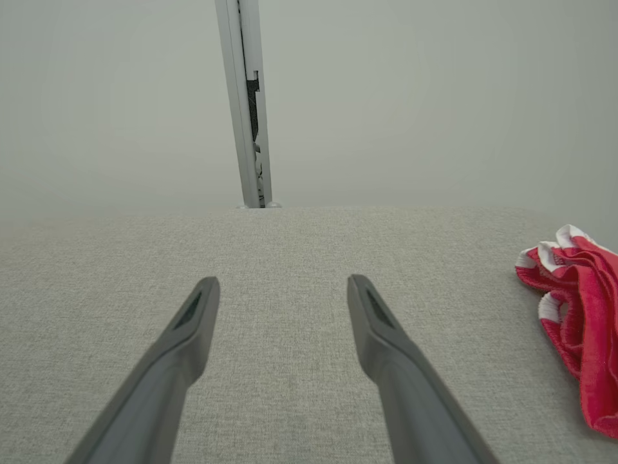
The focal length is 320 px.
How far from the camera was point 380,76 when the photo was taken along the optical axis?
60.8 cm

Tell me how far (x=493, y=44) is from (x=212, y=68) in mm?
488

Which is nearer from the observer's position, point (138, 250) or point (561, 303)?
point (561, 303)

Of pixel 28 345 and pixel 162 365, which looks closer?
pixel 162 365

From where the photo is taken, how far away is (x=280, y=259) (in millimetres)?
299

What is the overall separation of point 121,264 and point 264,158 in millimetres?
440

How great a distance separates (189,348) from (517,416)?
7.58 inches

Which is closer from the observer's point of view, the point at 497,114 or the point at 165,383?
the point at 165,383

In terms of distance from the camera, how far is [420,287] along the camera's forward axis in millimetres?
268

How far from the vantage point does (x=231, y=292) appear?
253 millimetres

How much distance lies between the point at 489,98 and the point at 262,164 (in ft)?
1.46

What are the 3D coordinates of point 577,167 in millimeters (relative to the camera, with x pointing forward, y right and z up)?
(696, 546, 129)

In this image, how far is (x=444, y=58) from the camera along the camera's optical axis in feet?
1.95

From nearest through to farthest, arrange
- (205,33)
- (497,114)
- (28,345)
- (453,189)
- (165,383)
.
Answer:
(165,383)
(28,345)
(205,33)
(497,114)
(453,189)

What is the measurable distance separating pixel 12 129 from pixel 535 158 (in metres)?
1.06

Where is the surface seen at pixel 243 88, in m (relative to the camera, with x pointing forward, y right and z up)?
(0.610, -0.124, 0.268)

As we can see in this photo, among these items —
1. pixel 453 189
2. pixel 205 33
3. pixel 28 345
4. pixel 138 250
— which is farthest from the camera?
pixel 453 189

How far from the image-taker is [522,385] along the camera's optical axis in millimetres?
194

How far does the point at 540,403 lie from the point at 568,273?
85 mm

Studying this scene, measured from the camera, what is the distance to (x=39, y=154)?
0.63 m

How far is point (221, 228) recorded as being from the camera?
1.193ft

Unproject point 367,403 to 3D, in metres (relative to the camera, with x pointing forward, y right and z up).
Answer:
(0.178, 0.034, -0.098)

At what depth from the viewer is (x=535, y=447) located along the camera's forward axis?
16.3 cm
